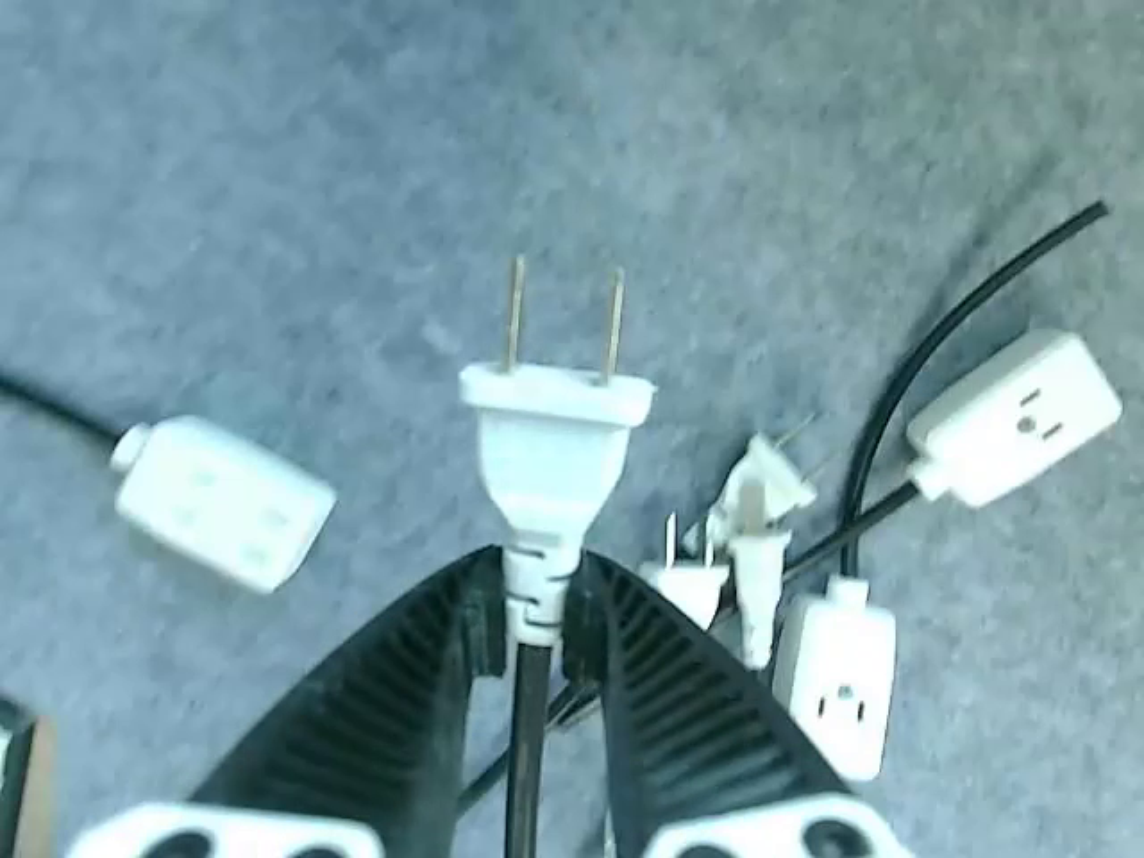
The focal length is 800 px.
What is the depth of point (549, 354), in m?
0.24
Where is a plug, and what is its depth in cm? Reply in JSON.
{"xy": [546, 431], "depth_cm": 11.6}
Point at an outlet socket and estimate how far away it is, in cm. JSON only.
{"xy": [224, 506], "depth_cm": 23.5}
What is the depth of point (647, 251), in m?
0.24
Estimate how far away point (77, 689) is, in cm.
24.6
